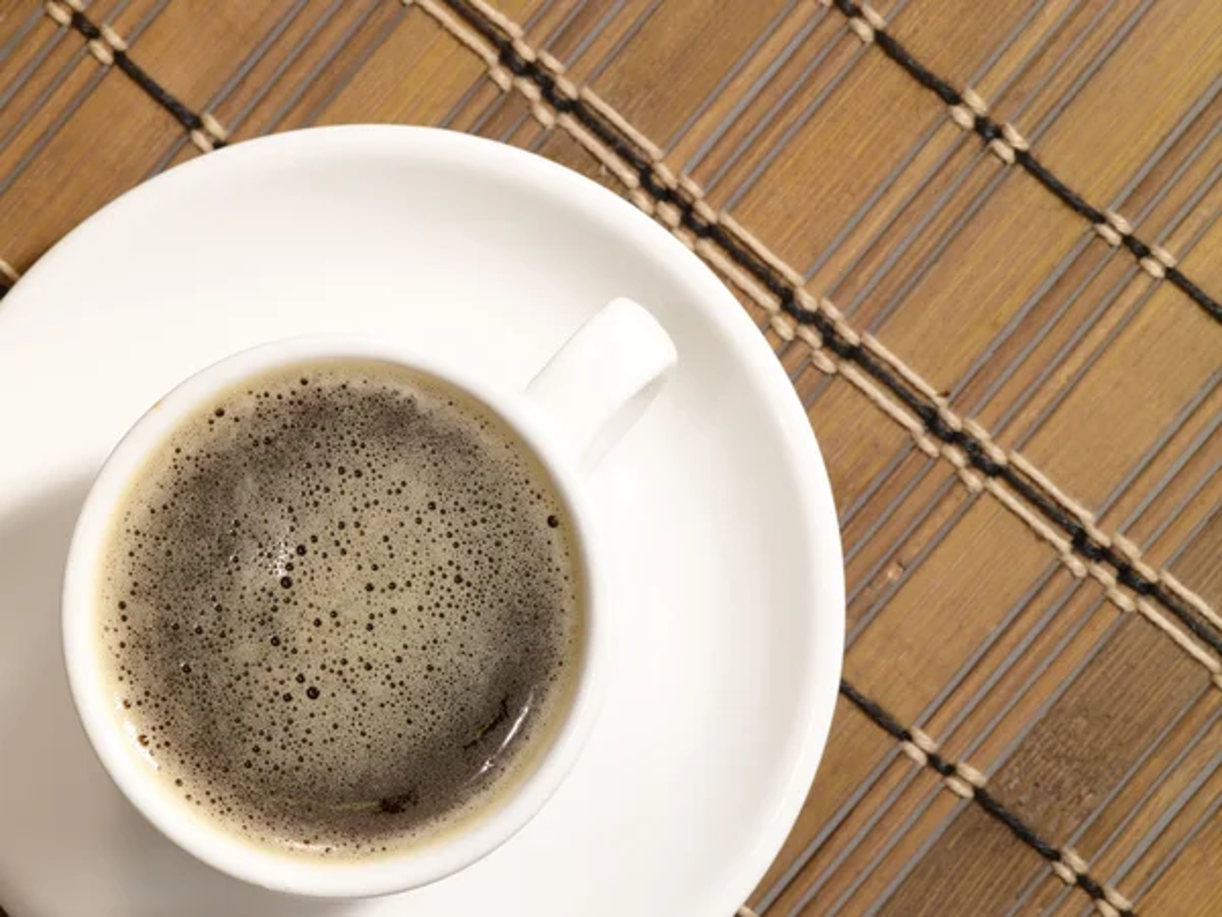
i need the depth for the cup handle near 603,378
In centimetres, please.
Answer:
30.9 centimetres or so.
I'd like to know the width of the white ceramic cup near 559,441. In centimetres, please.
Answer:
Roughly 7.8 centimetres.
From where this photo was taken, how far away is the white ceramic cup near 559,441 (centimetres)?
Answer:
Roughly 31.4 centimetres.
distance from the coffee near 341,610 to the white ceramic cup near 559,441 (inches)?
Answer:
That's roughly 1.7 inches.
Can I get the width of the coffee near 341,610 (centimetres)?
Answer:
That'd be about 7.3 centimetres.
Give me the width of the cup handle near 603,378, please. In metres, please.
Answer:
My estimate is 0.015 metres.
